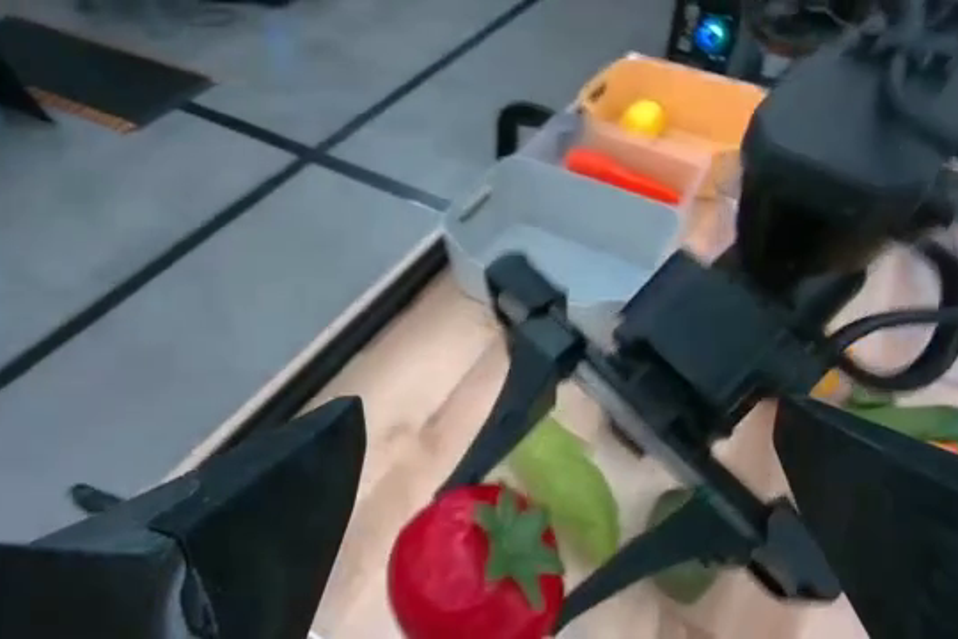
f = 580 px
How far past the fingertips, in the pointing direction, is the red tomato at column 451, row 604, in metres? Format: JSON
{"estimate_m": 0.053}
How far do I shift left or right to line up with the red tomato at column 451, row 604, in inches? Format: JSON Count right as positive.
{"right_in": -1.3}
